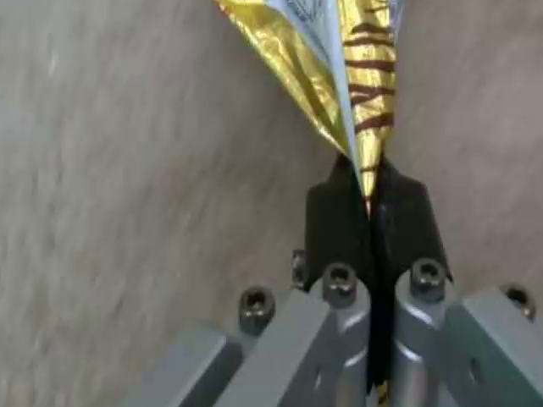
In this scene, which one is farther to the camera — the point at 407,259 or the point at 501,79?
the point at 501,79

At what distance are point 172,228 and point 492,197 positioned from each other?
0.11 m

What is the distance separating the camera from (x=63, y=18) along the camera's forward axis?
0.16m

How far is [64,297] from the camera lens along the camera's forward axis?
0.15 metres

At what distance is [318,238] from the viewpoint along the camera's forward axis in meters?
0.10

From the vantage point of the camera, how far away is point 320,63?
0.385 ft

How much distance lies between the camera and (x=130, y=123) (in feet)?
0.50

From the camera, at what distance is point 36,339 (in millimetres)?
149

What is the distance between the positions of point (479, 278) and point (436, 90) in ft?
0.17

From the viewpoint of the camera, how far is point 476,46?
141mm

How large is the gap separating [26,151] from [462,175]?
0.15m

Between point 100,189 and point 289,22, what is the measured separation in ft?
0.26

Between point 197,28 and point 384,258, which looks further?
point 197,28

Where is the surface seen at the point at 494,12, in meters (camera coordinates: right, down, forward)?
(0.082, -0.053, 0.141)

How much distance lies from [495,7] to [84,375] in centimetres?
17.3

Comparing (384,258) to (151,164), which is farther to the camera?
(151,164)

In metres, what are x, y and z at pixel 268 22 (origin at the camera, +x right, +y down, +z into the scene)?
(-0.001, -0.041, 0.124)

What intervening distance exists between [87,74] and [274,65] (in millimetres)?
72

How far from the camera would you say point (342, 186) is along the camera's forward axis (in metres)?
0.12

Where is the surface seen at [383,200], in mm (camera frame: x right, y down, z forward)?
(31, -1, 111)

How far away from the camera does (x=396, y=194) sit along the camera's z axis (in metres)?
0.11
